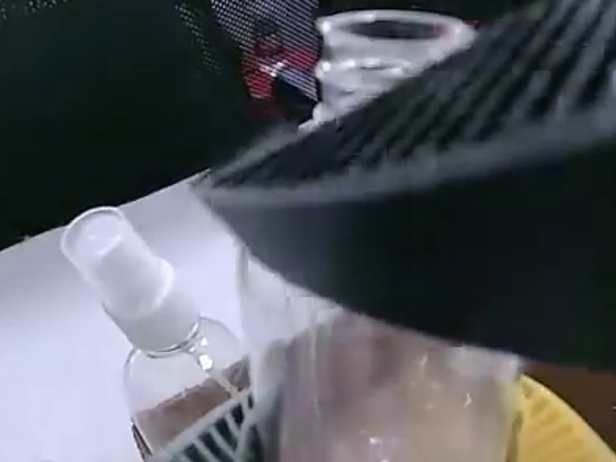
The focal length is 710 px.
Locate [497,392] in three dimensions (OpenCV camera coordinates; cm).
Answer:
(3.3, 2.8, 12.1)

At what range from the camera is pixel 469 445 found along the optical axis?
0.399ft

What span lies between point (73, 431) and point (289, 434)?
18.7cm

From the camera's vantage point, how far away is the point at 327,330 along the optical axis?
0.389ft

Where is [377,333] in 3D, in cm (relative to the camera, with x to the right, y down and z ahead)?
(1.2, 1.7, 11.6)

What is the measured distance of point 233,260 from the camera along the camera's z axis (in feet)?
1.13

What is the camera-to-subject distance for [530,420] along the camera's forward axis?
121mm

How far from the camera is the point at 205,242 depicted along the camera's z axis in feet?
1.16

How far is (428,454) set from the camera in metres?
0.12

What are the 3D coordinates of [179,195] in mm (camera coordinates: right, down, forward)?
(-68, -19, 383)

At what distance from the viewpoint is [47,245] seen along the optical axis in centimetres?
36.3

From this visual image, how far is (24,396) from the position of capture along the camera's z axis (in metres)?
0.30

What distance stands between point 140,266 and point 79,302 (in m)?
0.15

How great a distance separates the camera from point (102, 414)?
0.29 meters

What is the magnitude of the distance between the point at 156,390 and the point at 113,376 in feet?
0.29
